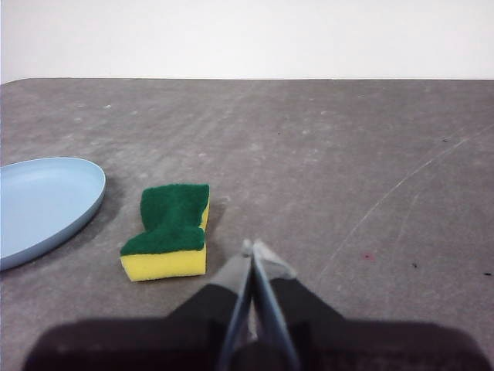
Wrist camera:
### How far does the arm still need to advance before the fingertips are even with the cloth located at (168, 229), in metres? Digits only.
0.148

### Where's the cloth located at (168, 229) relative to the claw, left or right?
left

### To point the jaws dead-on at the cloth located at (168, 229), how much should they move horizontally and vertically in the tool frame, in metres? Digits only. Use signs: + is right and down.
-0.072, 0.071

